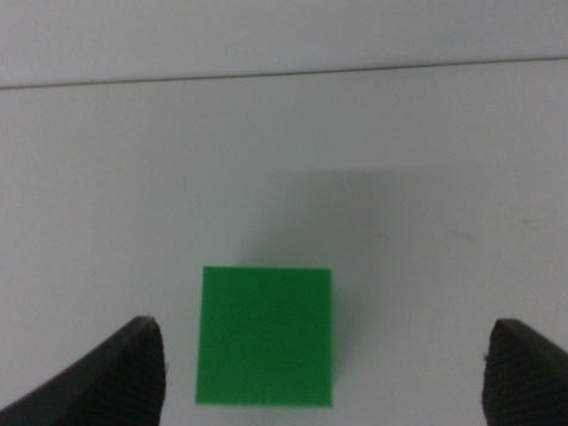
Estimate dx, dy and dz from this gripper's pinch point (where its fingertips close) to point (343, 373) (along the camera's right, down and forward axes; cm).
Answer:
(1.9, 4.1, 12.7)

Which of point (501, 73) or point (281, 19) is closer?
point (281, 19)

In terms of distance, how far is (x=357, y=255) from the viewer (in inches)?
10.26

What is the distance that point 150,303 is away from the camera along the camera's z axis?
0.257m

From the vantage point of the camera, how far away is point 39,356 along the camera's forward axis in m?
0.252

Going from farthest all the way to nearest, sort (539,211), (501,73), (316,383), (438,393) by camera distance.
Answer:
(501,73) → (539,211) → (438,393) → (316,383)

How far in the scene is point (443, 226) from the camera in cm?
26.3

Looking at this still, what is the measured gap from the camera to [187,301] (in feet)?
0.842

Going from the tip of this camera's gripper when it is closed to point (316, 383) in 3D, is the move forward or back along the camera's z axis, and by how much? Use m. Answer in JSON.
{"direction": "forward", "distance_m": 0.077}

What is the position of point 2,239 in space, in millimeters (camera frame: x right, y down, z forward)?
(-140, 13, 268)

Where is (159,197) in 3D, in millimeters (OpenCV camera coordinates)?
(-63, -8, 272)

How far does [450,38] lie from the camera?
0.916 feet

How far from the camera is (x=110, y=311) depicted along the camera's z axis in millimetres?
257

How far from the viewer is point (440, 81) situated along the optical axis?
0.284 metres

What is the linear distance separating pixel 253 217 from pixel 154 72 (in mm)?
98

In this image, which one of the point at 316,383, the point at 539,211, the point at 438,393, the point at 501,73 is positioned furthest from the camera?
the point at 501,73

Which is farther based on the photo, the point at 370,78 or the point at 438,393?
the point at 370,78

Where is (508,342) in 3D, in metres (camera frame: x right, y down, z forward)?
(0.044, 0.026, 0.105)

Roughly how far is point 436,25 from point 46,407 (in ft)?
0.824

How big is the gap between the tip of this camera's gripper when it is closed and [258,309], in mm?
86

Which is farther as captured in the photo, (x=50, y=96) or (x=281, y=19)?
(x=50, y=96)

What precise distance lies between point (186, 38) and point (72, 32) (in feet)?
0.172

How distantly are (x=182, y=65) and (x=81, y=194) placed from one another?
86 millimetres

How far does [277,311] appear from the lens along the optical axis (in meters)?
0.202

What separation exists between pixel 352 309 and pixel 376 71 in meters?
0.128

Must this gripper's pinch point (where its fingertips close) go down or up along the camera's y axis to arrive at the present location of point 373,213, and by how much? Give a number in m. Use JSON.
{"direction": "up", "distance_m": 0.032}

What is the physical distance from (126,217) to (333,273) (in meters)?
0.107
